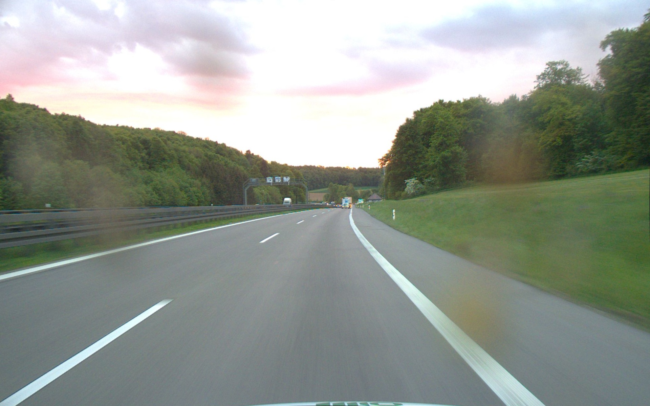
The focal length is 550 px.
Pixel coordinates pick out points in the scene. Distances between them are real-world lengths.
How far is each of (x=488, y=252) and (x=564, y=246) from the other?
2064mm

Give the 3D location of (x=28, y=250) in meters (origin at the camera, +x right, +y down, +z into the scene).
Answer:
(-7.64, 1.23, 13.84)

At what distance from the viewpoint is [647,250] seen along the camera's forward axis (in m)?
10.9

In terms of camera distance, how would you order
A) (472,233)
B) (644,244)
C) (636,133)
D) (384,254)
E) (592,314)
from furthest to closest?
(636,133) > (472,233) > (384,254) > (644,244) > (592,314)

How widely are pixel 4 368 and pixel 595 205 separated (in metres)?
15.1

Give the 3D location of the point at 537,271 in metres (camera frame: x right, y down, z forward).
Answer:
(4.33, 1.43, 11.41)

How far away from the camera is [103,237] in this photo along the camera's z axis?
20.2 metres

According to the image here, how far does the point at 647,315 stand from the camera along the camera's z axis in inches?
286

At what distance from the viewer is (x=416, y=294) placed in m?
9.39

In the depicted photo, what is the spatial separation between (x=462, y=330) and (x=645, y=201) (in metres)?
10.5

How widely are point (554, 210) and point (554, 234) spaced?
3.37 m

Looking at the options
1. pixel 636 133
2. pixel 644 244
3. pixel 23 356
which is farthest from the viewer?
pixel 636 133

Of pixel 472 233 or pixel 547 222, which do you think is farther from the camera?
pixel 472 233

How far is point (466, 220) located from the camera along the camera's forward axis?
25514 millimetres

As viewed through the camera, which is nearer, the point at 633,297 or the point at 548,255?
the point at 633,297

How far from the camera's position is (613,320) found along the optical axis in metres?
7.32

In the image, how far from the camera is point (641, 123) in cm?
7801

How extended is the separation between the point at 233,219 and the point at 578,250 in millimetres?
31660

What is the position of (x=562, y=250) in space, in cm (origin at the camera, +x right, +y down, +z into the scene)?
(584, 121, 1378)

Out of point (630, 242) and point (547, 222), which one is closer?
point (630, 242)

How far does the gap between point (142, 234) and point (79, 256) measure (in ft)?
26.0

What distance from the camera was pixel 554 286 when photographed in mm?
9964

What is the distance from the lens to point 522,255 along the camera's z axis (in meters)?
12.7
